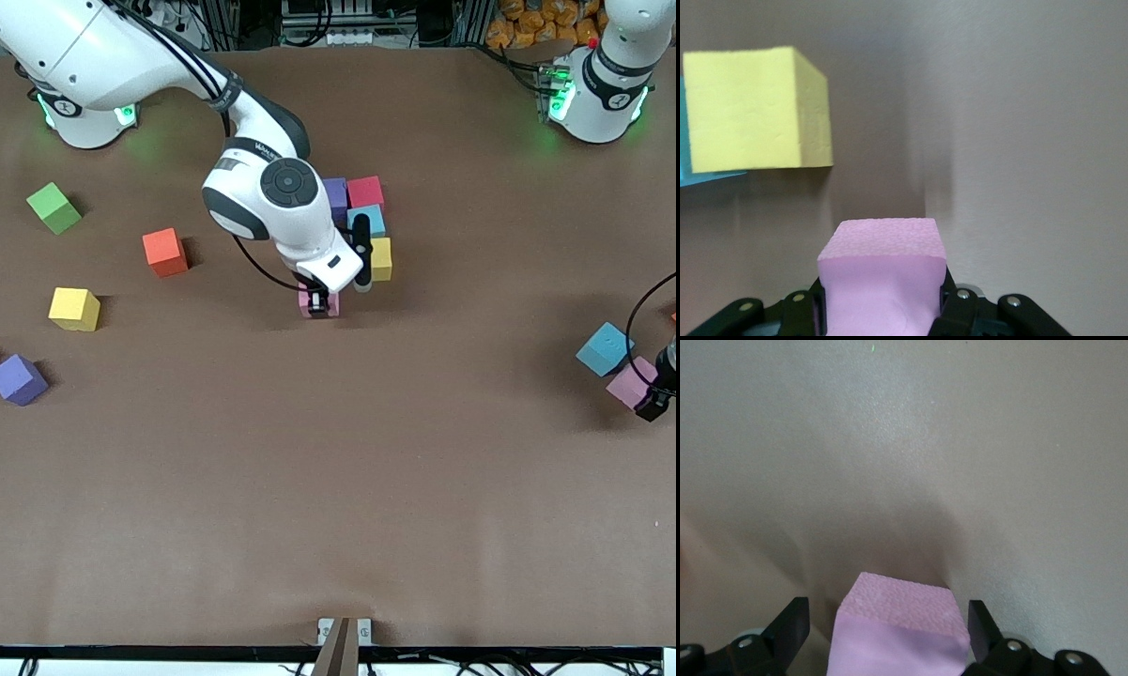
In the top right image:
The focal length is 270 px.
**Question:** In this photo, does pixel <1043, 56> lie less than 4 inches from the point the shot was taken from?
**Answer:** No.

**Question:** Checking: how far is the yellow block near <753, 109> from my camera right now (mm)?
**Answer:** 140 millimeters.

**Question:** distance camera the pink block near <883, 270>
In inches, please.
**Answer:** 4.6 inches.

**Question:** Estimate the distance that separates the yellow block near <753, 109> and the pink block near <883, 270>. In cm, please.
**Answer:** 10.5 centimeters.

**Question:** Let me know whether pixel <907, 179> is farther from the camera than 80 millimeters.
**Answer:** Yes.

